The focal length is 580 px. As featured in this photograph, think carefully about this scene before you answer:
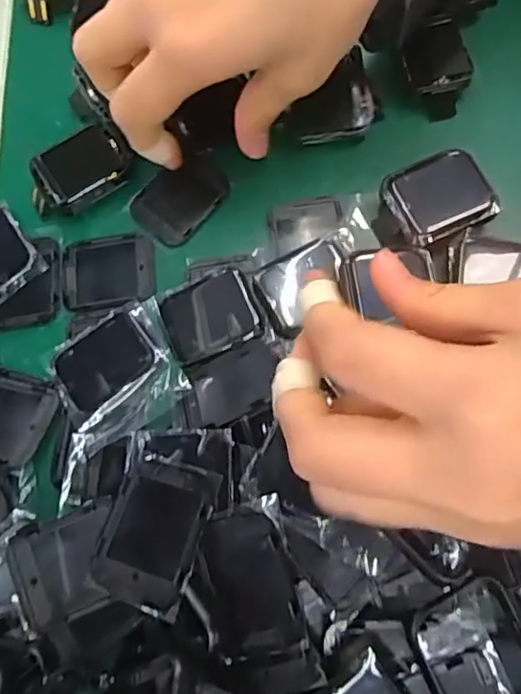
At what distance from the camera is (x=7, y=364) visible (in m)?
0.25

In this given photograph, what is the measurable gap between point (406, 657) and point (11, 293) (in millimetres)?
203

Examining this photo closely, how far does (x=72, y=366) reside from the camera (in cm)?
23.9

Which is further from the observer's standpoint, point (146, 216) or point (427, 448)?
point (146, 216)

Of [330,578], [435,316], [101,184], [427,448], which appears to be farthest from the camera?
[101,184]

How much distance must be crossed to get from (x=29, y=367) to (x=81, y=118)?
120mm

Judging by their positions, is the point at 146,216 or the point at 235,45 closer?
the point at 235,45

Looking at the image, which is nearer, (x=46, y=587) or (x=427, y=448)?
(x=427, y=448)

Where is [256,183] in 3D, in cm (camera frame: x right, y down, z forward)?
(-0.1, -7.7, 25.9)

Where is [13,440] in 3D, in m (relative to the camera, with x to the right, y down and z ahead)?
(-0.092, 0.032, 0.230)

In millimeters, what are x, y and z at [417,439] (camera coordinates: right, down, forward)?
(39, 21, 144)

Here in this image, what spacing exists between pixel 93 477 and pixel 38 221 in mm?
116

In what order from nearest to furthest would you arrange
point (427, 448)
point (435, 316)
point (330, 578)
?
point (427, 448)
point (435, 316)
point (330, 578)

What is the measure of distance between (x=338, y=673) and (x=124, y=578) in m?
0.07

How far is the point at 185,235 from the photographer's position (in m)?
0.25

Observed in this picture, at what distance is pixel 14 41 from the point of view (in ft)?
0.94

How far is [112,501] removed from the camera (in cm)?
21.4

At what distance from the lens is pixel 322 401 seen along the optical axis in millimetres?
170

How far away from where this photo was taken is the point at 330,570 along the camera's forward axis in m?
0.20

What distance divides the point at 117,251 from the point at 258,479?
0.12 m

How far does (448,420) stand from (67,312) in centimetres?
17.2

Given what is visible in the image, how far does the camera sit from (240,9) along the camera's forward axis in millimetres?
174

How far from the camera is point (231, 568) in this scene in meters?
0.20
